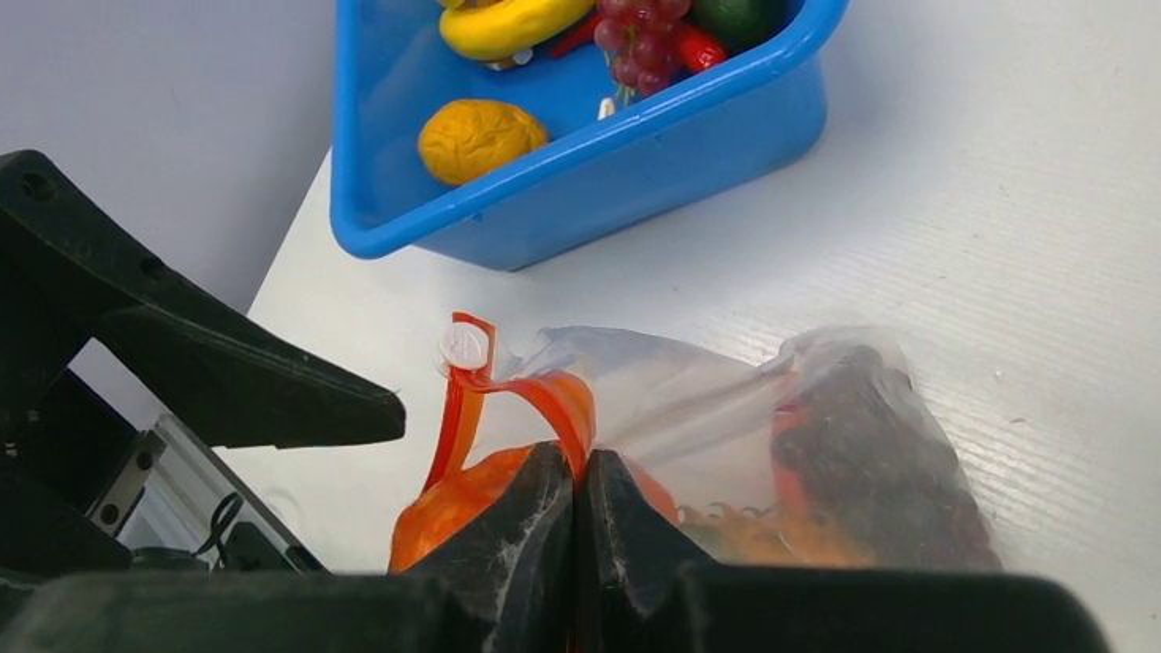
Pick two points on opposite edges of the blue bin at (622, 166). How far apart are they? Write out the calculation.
Real size ≈ 29.7 cm
Opposite edges: (334, 135), (818, 135)
Apparent size = 818 − 334 = 484 px
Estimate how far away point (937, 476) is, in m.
0.329
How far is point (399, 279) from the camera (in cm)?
56.2
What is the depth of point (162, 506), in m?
0.650
